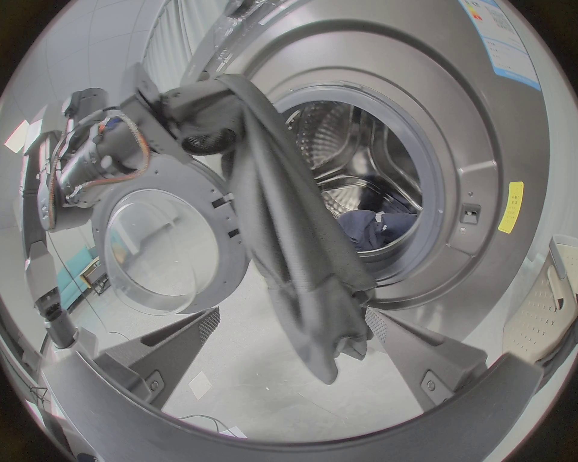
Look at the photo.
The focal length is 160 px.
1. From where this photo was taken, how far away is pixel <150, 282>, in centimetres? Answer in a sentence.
From where the picture was taken, pixel <150, 282> is about 32.5 centimetres away.
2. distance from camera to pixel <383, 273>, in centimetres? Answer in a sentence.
In camera coordinates, pixel <383, 273> has a depth of 21.4 centimetres.
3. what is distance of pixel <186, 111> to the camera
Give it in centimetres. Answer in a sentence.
The depth of pixel <186, 111> is 9.3 centimetres.
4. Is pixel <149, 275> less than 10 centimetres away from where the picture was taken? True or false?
False.
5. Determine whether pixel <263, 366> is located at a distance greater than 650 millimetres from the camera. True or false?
False.
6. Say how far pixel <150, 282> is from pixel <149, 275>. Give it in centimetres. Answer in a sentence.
Pixel <150, 282> and pixel <149, 275> sit about 2.5 centimetres from each other.
